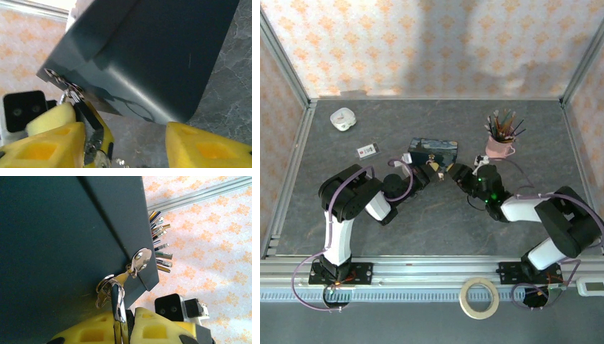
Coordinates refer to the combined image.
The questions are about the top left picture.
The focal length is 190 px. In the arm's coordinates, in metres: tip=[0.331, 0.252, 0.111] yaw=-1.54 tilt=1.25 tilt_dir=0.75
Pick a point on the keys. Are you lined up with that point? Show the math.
Keys: pixel (100, 163)
Spot straight below the gripper: (246, 129)
Gap right in the picture ≈ -0.055 m
Gap up in the picture ≈ -0.023 m
Picture right, in the arm's axes = (cos(yaw), sin(yaw)) = (cos(-1.54), sin(-1.54)) = (0.031, -1.000)
Picture up, in the arm's axes = (-sin(yaw), cos(yaw)) = (1.000, 0.031)
Move = gap right × picture right + gap up × picture up = -0.055 × (0.031, -1.000) + (-0.023) × (1.000, 0.031) = (-0.025, 0.054) m
New position = tip + move = (0.331, 0.252) + (-0.025, 0.054) = (0.306, 0.306) m
Length of the move = √((-0.025)² + 0.054²) = 0.060 m
Lined up (within 0.02 m)? 0.060 ≥ 0.02, so no
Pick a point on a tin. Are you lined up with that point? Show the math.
Tin: pixel (162, 30)
Spot straight below the gripper: (246, 129)
Gap right in the picture ≈ 0.019 m (measured in the arm's xy plane; from this camera angle, the point appears left of the landing spot)
Gap up in the picture ≈ 0.047 m
Picture right, in the arm's axes = (cos(yaw), sin(yaw)) = (cos(-1.54), sin(-1.54)) = (0.031, -1.000)
Picture up, in the arm's axes = (-sin(yaw), cos(yaw)) = (1.000, 0.031)
Move = gap right × picture right + gap up × picture up = 0.019 × (0.031, -1.000) + 0.047 × (1.000, 0.031) = (0.048, -0.018) m
New position = tip + move = (0.331, 0.252) + (0.048, -0.018) = (0.379, 0.234) m
Length of the move = √(0.048² + (-0.018)²) = 0.051 m
Lined up (within 0.02 m)? 0.051 ≥ 0.02, so no
